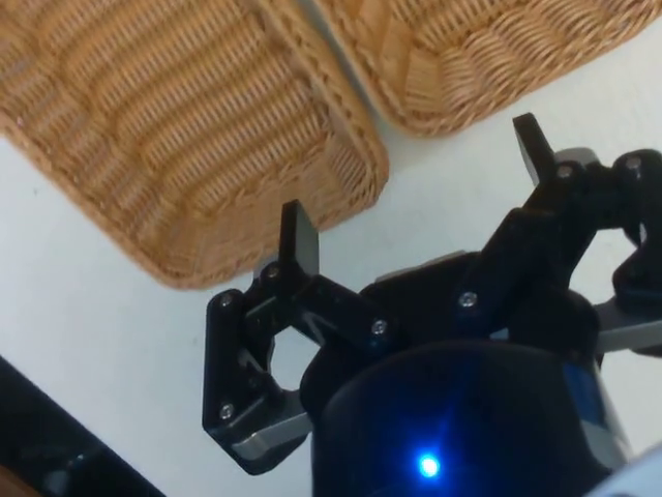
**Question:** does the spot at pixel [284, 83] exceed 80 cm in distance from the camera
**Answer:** Nope.

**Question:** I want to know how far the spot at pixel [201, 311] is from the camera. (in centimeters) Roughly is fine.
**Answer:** About 55 cm.

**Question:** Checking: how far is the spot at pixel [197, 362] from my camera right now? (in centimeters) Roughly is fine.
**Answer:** About 59 cm.

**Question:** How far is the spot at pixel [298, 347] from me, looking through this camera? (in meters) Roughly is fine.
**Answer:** About 0.57 m.

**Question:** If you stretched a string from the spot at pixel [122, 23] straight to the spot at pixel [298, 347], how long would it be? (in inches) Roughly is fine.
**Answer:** About 12 in.

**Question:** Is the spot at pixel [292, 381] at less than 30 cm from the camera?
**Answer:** Nope.

